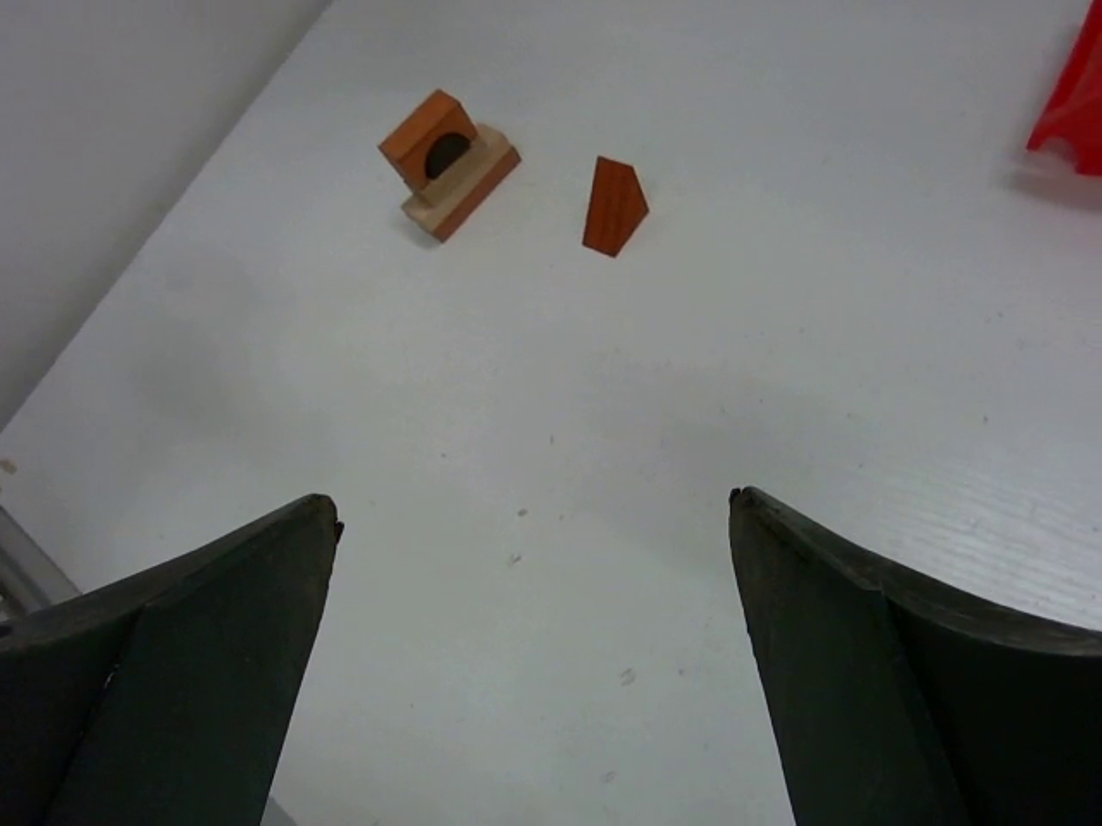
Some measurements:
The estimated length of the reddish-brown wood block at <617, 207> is 57 millimetres.
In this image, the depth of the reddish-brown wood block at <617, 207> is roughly 431 millimetres.
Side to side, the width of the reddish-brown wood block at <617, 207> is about 38 millimetres.
